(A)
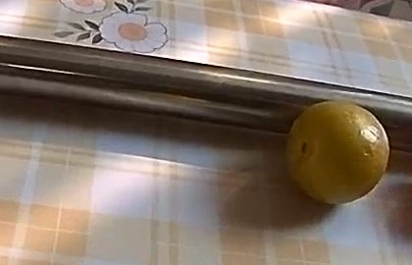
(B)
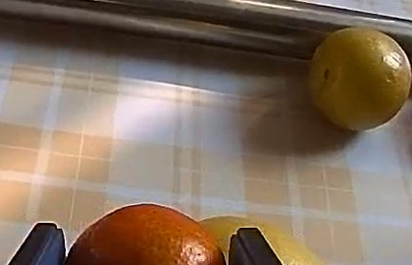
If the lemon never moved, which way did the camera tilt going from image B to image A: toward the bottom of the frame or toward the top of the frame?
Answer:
toward the top of the frame
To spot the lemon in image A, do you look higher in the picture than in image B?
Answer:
no
